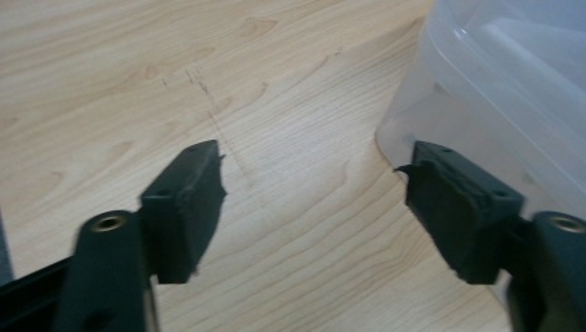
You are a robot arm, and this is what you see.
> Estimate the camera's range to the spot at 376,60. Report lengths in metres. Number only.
0.271
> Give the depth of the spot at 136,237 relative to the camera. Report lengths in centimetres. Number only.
6.6
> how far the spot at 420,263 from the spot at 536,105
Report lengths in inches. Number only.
4.7
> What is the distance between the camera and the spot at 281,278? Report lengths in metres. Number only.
0.190
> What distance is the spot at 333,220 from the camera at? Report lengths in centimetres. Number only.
20.7
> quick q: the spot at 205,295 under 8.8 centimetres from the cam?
No.
